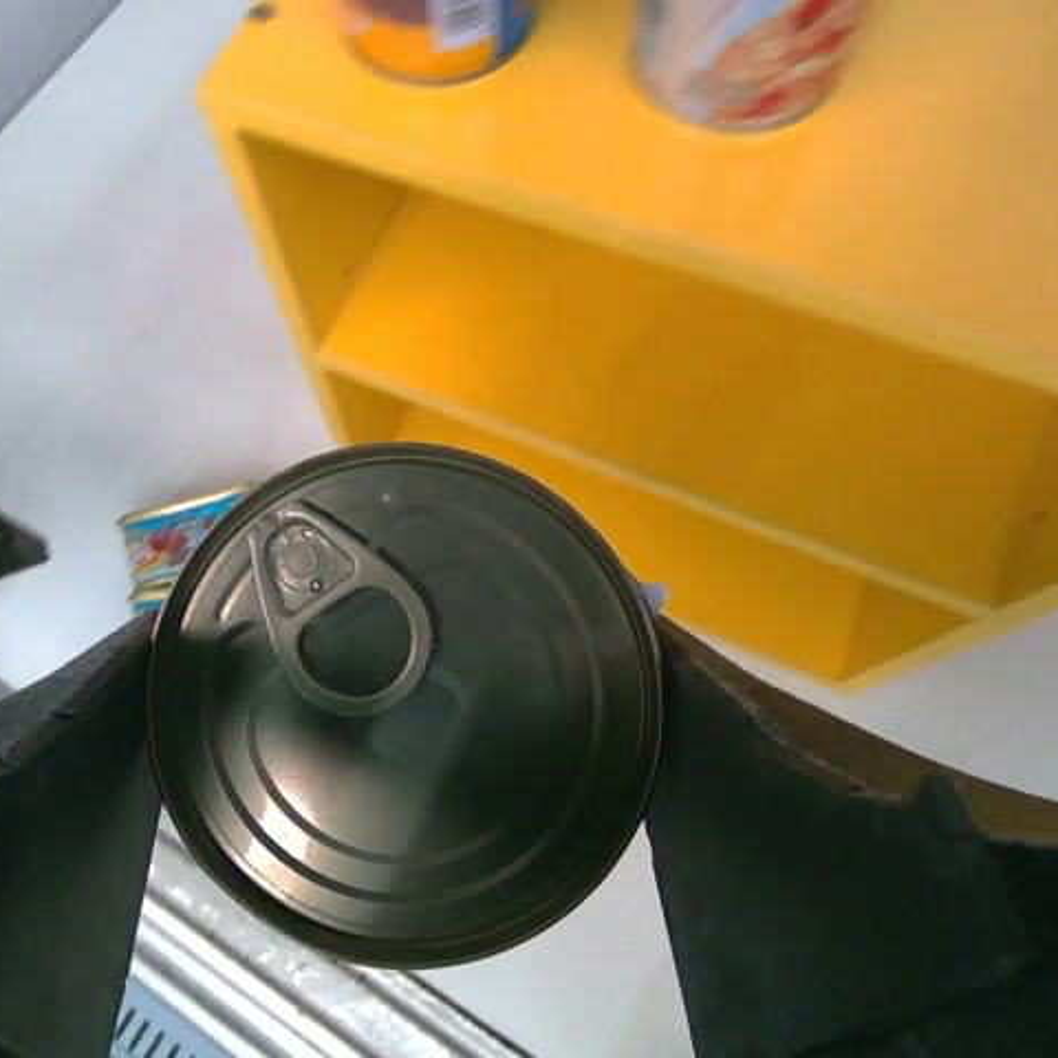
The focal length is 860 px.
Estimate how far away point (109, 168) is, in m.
0.735
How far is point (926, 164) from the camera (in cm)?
24.6
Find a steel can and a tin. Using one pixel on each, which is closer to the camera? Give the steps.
Steel can: pixel (728, 65), depth ≈ 23.4 cm
Tin: pixel (159, 538), depth ≈ 55.2 cm
Comparison: 23.4 < 55.2
Answer: steel can
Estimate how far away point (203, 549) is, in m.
0.124
